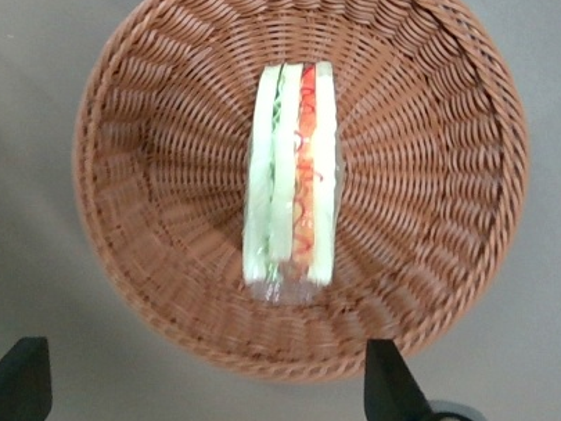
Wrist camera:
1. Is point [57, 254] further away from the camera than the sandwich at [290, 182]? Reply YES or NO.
YES
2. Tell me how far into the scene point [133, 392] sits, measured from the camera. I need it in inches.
18.1 in
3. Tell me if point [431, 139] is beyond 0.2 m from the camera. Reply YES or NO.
YES
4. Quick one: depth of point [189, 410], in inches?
18.2 in
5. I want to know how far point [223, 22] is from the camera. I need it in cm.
35.9 cm
